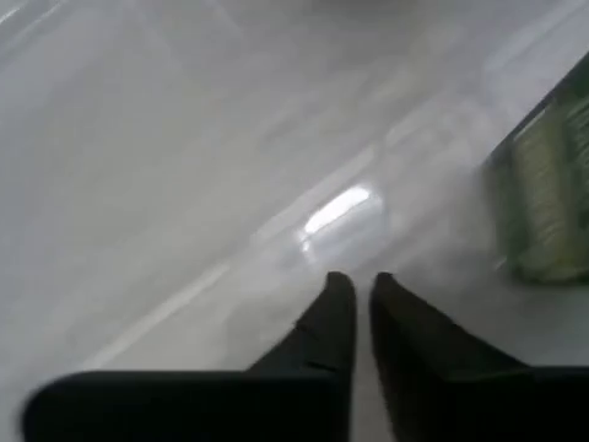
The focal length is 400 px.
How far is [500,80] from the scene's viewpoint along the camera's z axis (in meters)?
0.140

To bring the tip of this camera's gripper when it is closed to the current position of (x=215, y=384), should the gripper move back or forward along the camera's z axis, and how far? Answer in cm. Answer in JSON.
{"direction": "back", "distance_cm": 7.2}

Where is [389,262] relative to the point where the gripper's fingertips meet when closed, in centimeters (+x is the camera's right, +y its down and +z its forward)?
(1.5, -0.6, 2.6)

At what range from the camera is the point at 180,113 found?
0.151 meters

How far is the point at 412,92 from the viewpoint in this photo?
0.468 feet

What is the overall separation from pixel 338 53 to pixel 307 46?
0.039 feet

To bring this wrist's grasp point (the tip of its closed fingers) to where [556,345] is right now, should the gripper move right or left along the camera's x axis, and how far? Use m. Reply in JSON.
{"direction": "right", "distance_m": 0.068}

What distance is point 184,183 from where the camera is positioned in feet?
0.482

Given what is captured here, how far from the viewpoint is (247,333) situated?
137 millimetres

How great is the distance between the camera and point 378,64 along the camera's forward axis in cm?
14.6

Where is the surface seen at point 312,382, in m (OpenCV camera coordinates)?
(0.002, 0.014, 0.035)

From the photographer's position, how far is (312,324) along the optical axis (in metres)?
0.074

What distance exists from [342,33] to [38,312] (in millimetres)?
150

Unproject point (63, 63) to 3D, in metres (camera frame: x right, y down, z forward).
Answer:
(-0.088, -0.060, 0.158)

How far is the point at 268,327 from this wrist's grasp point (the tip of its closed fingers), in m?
0.042

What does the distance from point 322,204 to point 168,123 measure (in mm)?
65

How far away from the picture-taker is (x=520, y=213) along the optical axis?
0.113 metres

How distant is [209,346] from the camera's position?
0.453 ft

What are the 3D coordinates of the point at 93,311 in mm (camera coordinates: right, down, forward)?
(-70, 32, 144)

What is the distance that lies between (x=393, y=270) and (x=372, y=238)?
1.3 cm

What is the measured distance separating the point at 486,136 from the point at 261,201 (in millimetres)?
83

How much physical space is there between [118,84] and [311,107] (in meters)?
0.074
